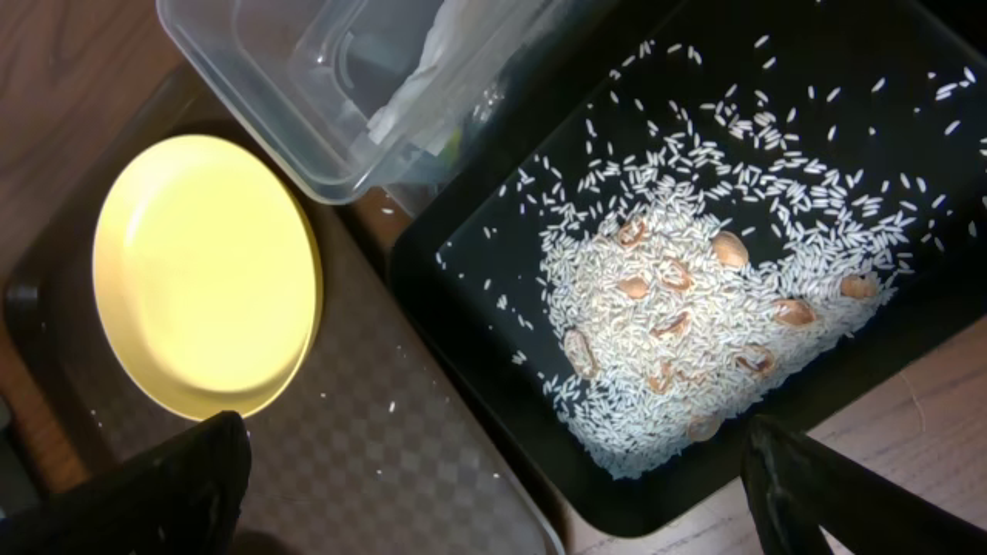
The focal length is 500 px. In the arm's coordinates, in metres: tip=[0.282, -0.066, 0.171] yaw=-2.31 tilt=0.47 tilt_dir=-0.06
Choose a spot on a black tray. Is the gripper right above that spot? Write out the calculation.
Black tray: pixel (941, 301)
Spot straight below the gripper: (591, 319)
Offset right in the image ≈ 0.149 m
Offset up in the image ≈ 0.016 m
Image right, in the arm's axes = (cos(yaw), sin(yaw)) = (cos(-2.31), sin(-2.31)) = (-0.674, -0.739)
Image up, in the arm's axes = (-sin(yaw), cos(yaw)) = (0.739, -0.674)
Move = offset right * image right + offset up * image up = 0.149 * (-0.674, -0.739) + 0.016 * (0.739, -0.674) = (-0.089, -0.121) m
Goal = tip + move = (0.282, -0.066) + (-0.089, -0.121) = (0.193, -0.187) m
Distance to move = sqrt((-0.089)^2 + (-0.121)^2) = 0.150 m
Lined up (within 0.02 m)? 0.150 >= 0.02, so no
